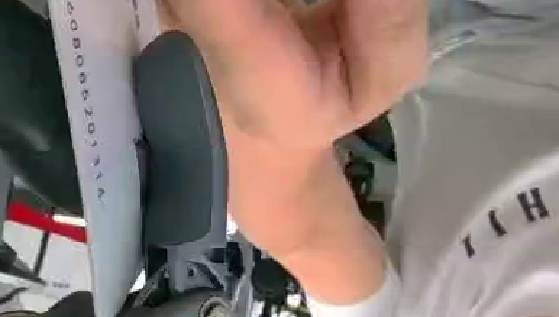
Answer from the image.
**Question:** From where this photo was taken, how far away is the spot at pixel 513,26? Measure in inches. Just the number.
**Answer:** 30.6

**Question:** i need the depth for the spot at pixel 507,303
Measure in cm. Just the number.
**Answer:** 63.4

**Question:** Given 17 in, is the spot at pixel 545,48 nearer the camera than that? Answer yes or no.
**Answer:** no

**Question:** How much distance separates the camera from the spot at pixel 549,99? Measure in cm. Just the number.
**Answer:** 72.6

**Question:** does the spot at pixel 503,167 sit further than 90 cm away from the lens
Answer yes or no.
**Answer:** no

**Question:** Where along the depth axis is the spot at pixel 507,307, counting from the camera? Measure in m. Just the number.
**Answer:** 0.633

